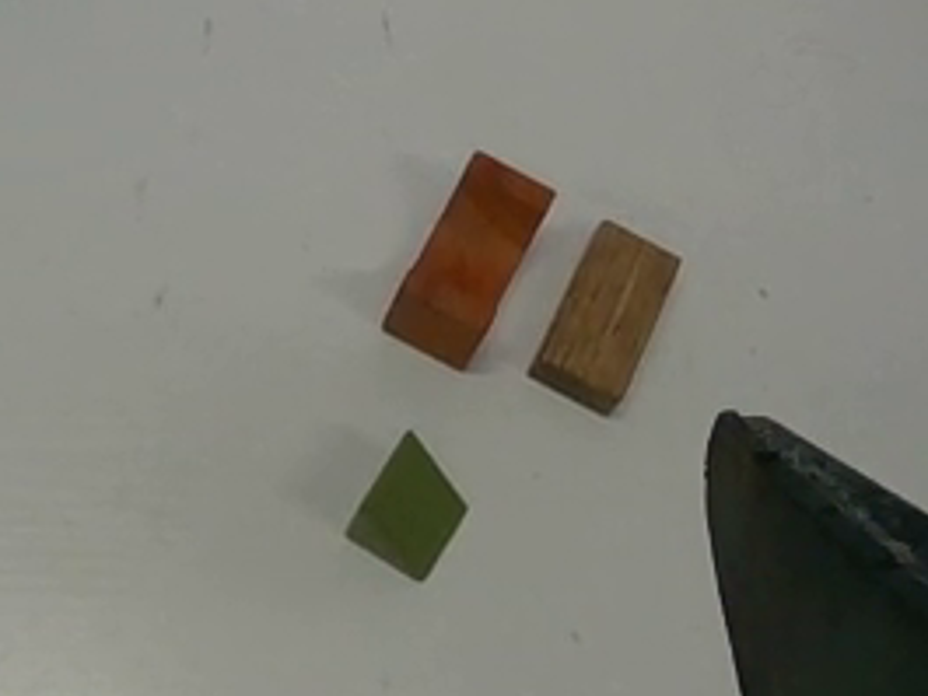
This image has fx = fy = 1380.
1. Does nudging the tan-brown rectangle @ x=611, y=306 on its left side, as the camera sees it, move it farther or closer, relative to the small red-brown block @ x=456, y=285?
farther
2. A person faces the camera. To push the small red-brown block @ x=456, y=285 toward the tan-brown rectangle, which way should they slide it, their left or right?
left
